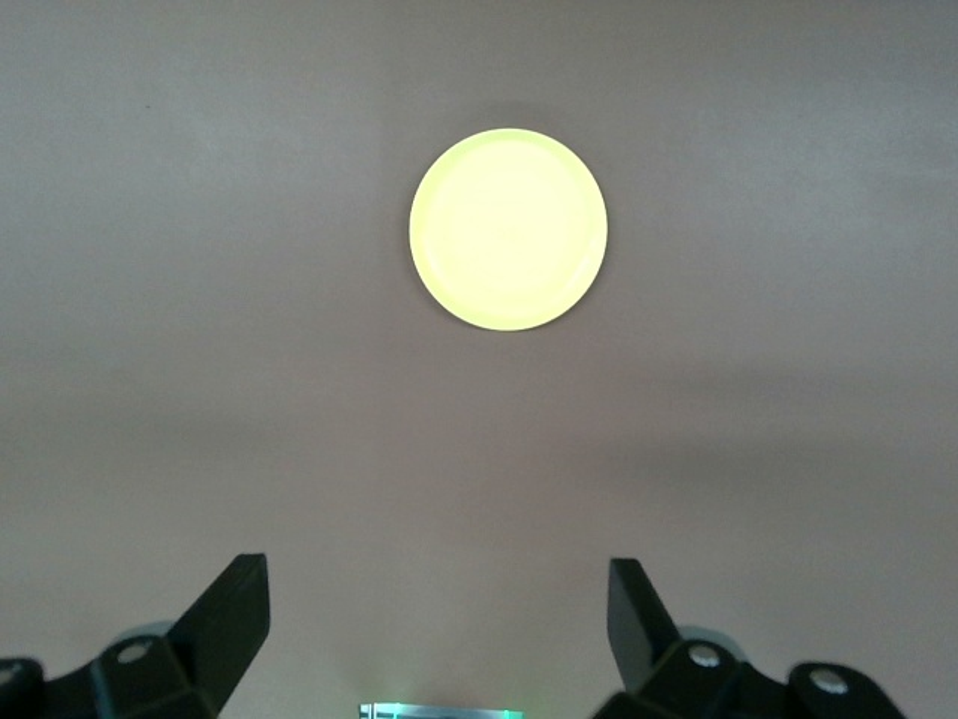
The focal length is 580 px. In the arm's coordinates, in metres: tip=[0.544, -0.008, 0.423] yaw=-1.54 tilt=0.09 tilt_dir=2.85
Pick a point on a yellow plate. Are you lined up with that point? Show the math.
Yellow plate: at (506, 217)
Where the gripper would land: (479, 338)
Gap right in the image: about 0.027 m
Gap up in the image: about 0.116 m
Image right, in the arm's axes = (cos(yaw), sin(yaw)) = (cos(-1.54), sin(-1.54)) = (0.031, -1.000)
Image up, in the arm's axes = (-sin(yaw), cos(yaw)) = (1.000, 0.031)
Move = gap right * image right + gap up * image up = 0.027 * (0.031, -1.000) + 0.116 * (1.000, 0.031) = (0.117, -0.023) m
New position = tip + move = (0.544, -0.008) + (0.117, -0.023) = (0.661, -0.031) m
Length of the move = sqrt(0.117^2 + (-0.023)^2) = 0.119 m
Lined up (within 0.02 m)? 0.119 >= 0.02, so no
